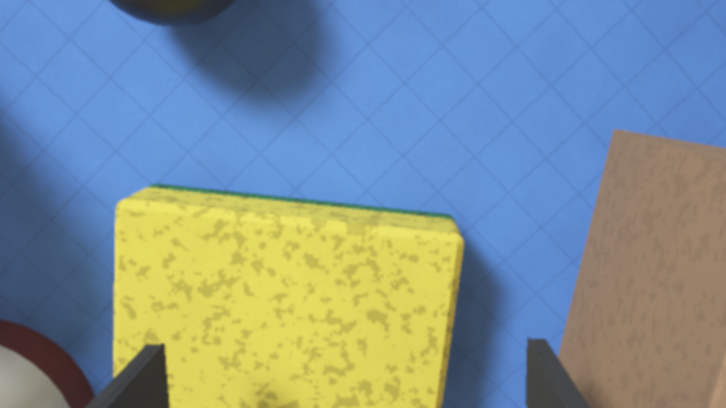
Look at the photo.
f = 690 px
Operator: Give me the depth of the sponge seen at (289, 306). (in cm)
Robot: Approximately 18.5 centimeters.
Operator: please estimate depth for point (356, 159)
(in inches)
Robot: Approximately 8.0 inches.
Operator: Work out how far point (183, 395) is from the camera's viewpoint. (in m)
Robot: Approximately 0.191 meters.
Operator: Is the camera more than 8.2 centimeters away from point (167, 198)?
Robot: Yes.
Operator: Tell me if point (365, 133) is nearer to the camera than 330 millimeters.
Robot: Yes.
